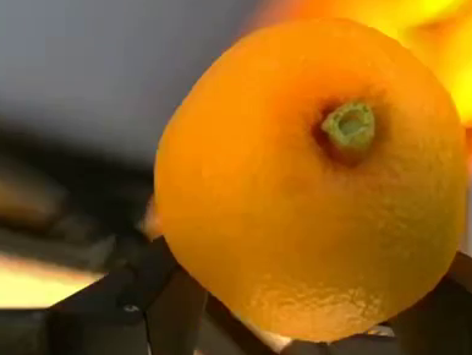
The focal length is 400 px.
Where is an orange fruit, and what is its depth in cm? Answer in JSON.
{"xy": [309, 169], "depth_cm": 5.7}
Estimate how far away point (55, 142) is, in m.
0.21
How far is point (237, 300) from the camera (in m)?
0.06
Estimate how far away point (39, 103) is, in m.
0.20
